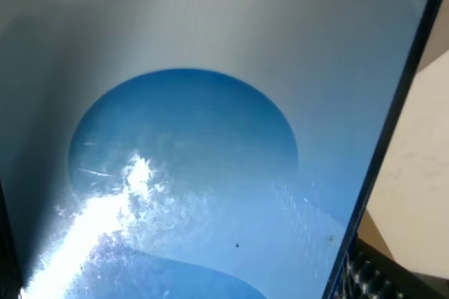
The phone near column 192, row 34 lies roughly 5.6 centimeters from the fingertips.
